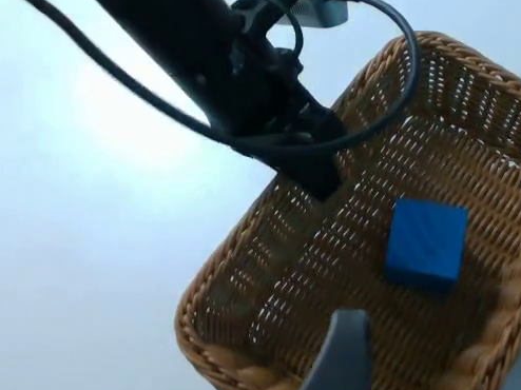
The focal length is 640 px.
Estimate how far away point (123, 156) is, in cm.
57.9
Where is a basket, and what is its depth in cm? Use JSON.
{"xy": [483, 143], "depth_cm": 54.7}
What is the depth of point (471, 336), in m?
0.467
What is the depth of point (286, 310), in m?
0.490
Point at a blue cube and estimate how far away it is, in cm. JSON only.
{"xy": [427, 233], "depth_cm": 45.5}
